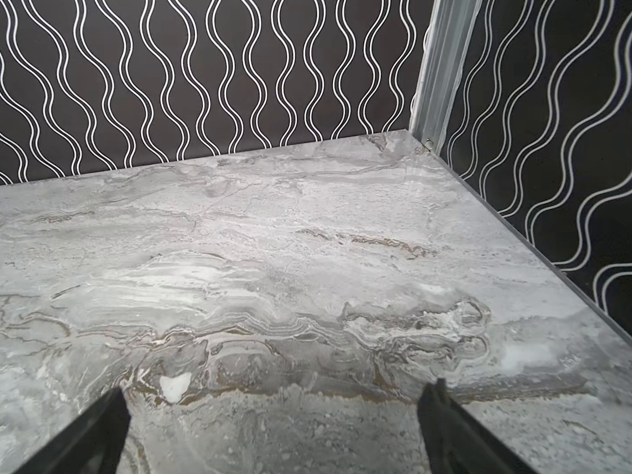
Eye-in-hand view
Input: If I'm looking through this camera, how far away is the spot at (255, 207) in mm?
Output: 324 millimetres
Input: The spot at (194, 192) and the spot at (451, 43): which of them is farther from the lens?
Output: the spot at (451, 43)
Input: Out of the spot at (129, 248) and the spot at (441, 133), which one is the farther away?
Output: the spot at (441, 133)
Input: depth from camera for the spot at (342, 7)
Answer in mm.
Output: 377 millimetres
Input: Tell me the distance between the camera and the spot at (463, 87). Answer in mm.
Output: 422 millimetres
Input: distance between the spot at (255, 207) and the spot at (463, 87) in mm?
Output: 317 millimetres
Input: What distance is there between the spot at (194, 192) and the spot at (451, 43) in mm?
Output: 373 millimetres
